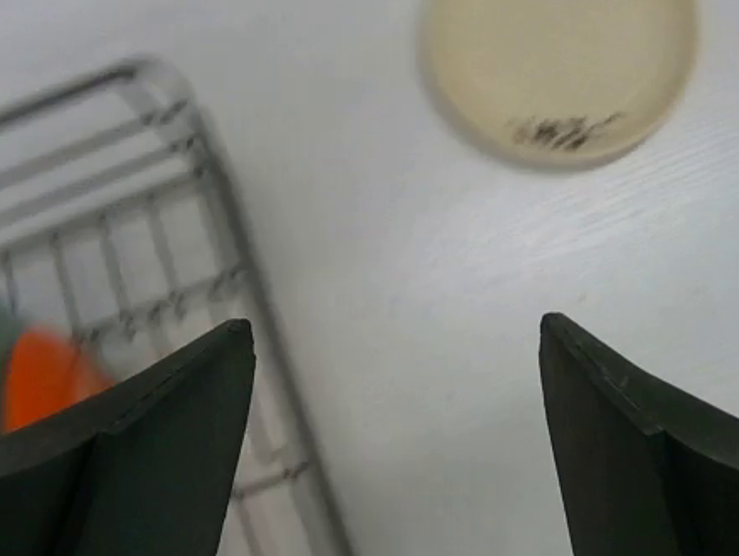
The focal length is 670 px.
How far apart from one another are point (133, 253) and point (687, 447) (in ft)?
1.214

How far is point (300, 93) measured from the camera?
0.391 metres

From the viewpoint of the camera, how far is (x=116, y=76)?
412mm

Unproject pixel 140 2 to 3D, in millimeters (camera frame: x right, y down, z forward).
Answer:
(-142, -172, 415)

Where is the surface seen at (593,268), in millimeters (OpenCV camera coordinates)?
(121, -5, 353)

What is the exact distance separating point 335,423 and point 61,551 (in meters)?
0.299

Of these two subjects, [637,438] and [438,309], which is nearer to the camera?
[637,438]

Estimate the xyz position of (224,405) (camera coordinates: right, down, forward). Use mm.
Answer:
(-27, 24, 130)

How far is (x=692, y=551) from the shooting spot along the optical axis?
0.213 ft

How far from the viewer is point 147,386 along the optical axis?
10.5 cm

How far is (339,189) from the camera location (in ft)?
1.250

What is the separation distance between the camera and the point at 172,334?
0.389 meters

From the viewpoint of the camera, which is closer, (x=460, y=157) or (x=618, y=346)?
(x=618, y=346)

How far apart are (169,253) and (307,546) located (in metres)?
0.181

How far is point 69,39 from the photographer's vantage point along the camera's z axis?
42.1cm

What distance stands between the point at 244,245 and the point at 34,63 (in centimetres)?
18.4

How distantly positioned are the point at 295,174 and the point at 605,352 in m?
0.294

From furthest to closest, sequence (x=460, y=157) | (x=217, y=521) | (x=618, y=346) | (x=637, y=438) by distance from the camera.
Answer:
1. (x=460, y=157)
2. (x=618, y=346)
3. (x=217, y=521)
4. (x=637, y=438)

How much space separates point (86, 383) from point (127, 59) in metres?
0.232

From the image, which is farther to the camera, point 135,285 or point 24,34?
point 24,34

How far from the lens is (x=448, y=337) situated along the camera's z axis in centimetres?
36.2

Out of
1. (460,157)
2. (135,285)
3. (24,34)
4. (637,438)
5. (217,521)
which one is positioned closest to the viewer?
(637,438)

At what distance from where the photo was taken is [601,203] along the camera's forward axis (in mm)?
355
